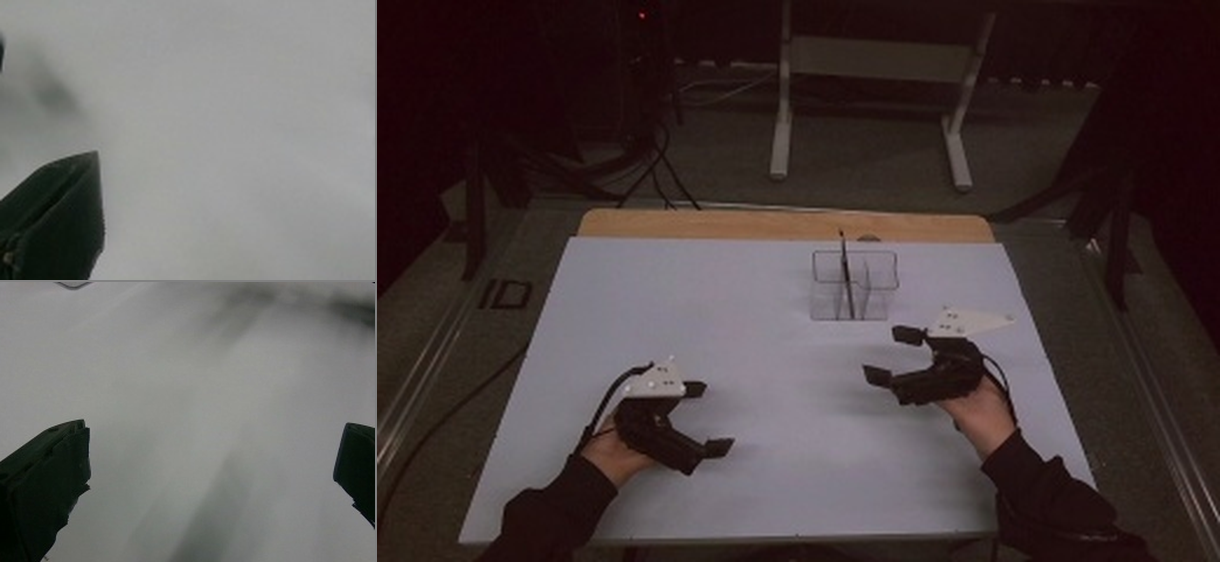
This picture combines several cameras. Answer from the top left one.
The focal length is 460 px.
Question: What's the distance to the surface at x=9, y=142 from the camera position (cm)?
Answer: 32.8

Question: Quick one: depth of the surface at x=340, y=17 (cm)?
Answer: 36.6

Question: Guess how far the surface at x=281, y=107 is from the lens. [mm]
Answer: 301

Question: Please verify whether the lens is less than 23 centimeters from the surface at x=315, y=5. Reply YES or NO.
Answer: NO

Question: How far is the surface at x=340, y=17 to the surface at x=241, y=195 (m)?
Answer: 0.197

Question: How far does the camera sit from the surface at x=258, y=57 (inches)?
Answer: 13.7

